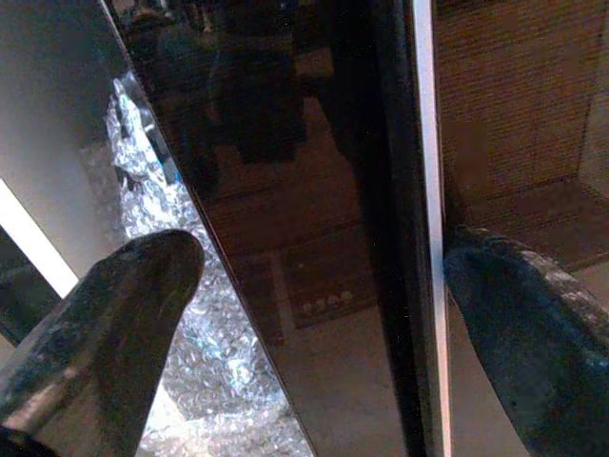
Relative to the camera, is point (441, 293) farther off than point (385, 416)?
no

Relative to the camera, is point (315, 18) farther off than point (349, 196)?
no

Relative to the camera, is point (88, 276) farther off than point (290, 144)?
no

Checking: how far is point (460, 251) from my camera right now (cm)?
8.9

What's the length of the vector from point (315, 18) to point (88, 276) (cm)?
6.5

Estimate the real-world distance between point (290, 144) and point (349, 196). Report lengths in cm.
2.1

